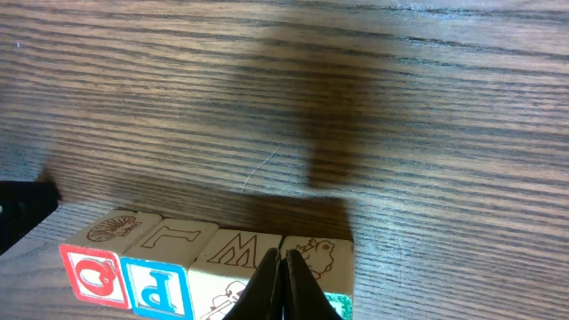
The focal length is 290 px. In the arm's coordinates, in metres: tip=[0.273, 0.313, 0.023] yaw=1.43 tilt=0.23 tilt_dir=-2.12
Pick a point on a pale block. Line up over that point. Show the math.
Pale block: pixel (326, 253)
Spot straight below the gripper: (297, 217)
Error right in the picture ≈ 0.014 m
Error up in the picture ≈ -0.008 m
Picture right, in the arm's axes = (cos(yaw), sin(yaw)) = (cos(1.43), sin(1.43)) = (0.140, 0.990)
Picture up, in the arm's axes = (-sin(yaw), cos(yaw)) = (-0.990, 0.140)
Move = error right · picture right + error up · picture up = 0.014 · (0.140, 0.990) + (-0.008) · (-0.990, 0.140) = (0.010, 0.013) m
Target = tip + move = (0.273, 0.313) + (0.010, 0.013) = (0.283, 0.326) m
Distance to move = √(0.010² + 0.013²) = 0.016 m
Lined up to begin with (within 0.02 m)? 0.016 < 0.02, so yes
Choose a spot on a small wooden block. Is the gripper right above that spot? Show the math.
Small wooden block: pixel (92, 250)
Spot straight below the gripper: (297, 217)
Error right in the picture ≈ -0.078 m
Error up in the picture ≈ -0.009 m
Picture right, in the arm's axes = (cos(yaw), sin(yaw)) = (cos(1.43), sin(1.43)) = (0.140, 0.990)
Picture up, in the arm's axes = (-sin(yaw), cos(yaw)) = (-0.990, 0.140)
Move = error right · picture right + error up · picture up = -0.078 · (0.140, 0.990) + (-0.009) · (-0.990, 0.140) = (-0.002, -0.078) m
Target = tip + move = (0.273, 0.313) + (-0.002, -0.078) = (0.271, 0.235) m
Distance to move = √((-0.002)² + (-0.078)²) = 0.078 m
Lined up (within 0.02 m)? 0.078 ≥ 0.02, so no
